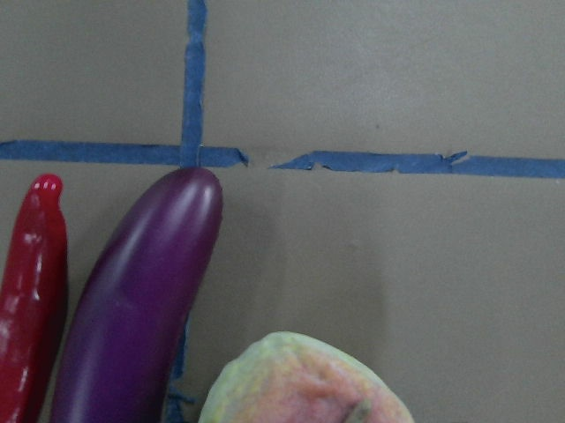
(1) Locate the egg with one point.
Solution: I can't see the egg here.
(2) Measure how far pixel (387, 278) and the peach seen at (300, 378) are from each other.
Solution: roughly 3.2 inches
